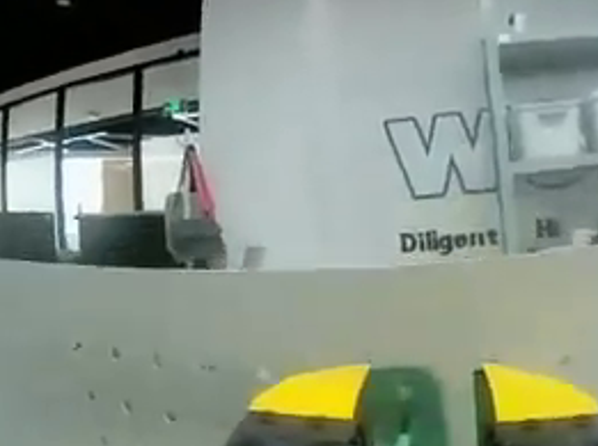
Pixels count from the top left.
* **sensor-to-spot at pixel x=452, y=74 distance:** 2.48 meters
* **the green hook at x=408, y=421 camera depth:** 0.15 meters
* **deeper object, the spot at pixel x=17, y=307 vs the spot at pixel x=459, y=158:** the spot at pixel x=459, y=158
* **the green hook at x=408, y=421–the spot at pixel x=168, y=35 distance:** 4.00 meters
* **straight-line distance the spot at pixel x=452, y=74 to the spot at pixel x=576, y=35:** 0.83 meters
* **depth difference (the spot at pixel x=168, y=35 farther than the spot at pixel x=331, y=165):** 0.91 meters
